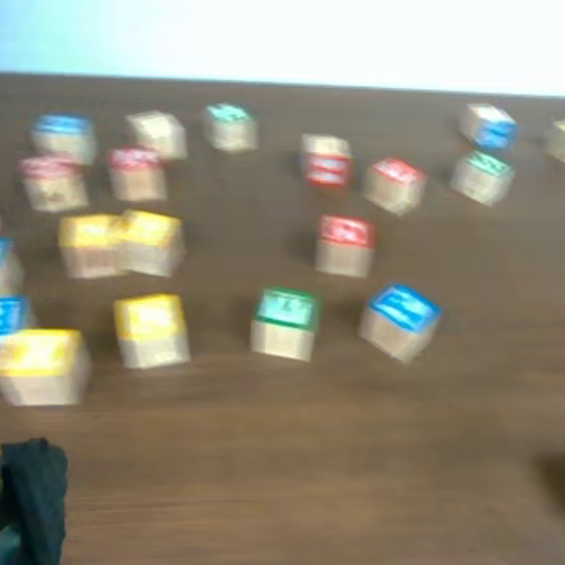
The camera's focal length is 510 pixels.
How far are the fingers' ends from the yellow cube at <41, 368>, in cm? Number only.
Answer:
22.5
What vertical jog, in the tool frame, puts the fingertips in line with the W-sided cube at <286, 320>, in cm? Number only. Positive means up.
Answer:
-8.3
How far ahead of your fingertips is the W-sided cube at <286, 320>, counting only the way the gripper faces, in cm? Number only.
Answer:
19.5
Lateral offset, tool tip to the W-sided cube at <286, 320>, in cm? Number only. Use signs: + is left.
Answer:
1.8
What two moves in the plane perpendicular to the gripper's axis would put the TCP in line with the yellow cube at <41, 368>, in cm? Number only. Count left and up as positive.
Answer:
(14.5, -8.5)
